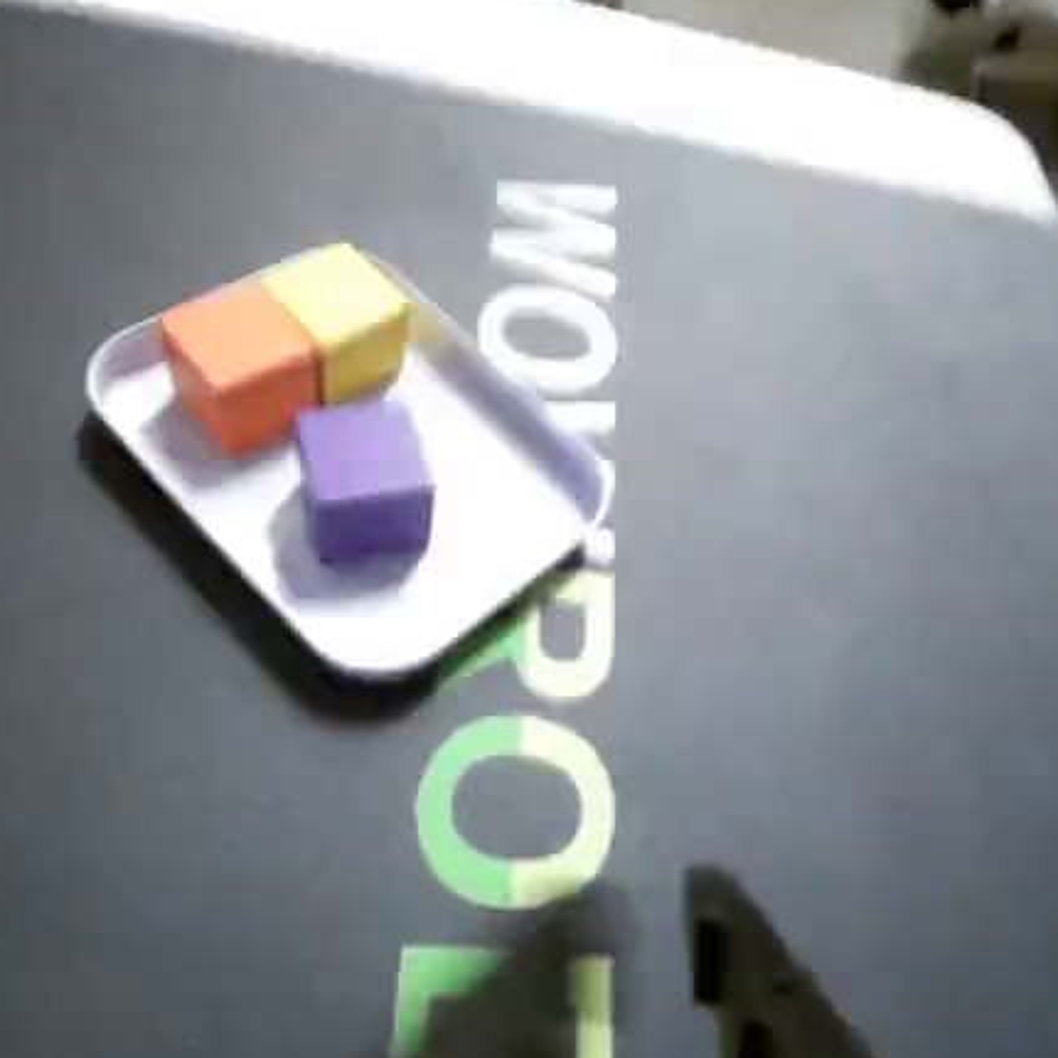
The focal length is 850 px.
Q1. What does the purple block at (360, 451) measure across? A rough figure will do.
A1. 21 mm

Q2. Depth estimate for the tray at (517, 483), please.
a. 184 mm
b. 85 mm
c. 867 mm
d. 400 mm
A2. a.

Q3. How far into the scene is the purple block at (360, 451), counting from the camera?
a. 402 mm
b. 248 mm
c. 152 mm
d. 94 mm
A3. c.

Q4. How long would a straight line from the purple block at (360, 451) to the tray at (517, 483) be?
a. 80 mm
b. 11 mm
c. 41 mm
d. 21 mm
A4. c.

